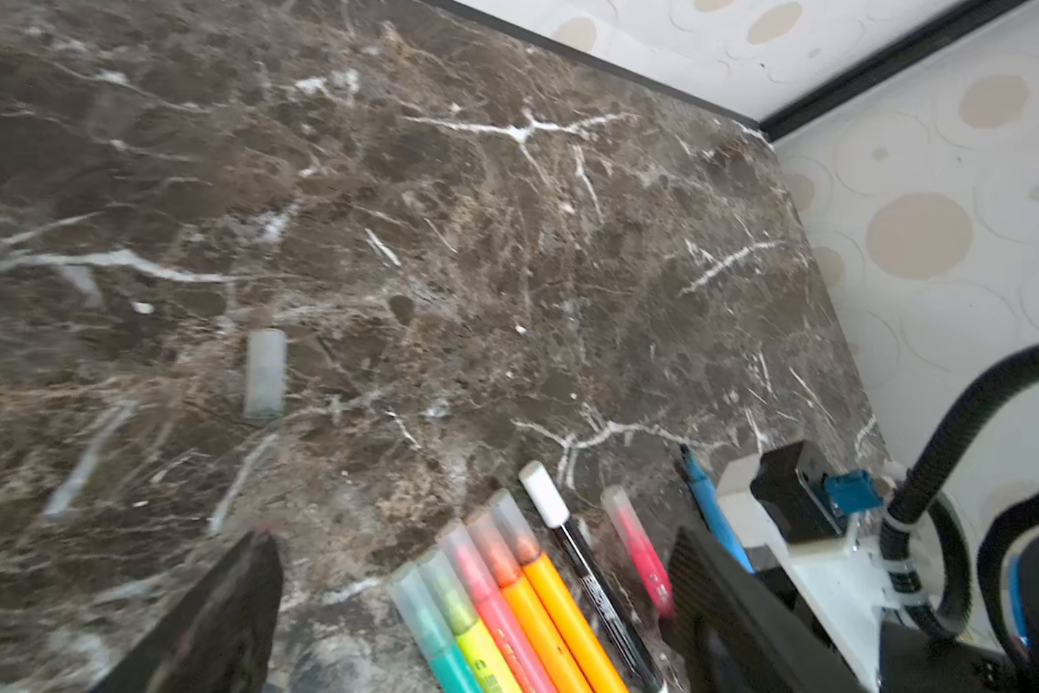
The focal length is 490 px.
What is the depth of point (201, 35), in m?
0.262
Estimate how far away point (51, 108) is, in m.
0.212
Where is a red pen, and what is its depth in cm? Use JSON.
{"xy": [617, 503], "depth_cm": 31.8}
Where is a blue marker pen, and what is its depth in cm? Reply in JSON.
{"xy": [695, 476], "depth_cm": 36.5}
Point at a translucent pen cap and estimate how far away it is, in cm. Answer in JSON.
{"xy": [436, 570], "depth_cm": 23.3}
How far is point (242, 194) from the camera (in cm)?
24.8
